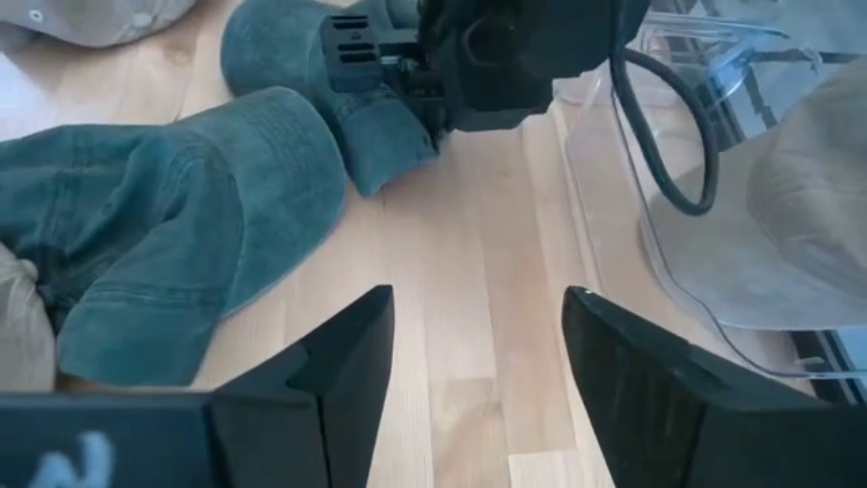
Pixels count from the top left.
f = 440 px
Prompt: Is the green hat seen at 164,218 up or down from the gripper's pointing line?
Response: down

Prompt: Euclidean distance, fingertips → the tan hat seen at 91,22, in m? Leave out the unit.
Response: 0.432

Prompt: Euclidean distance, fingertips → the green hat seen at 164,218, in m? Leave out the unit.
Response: 0.257

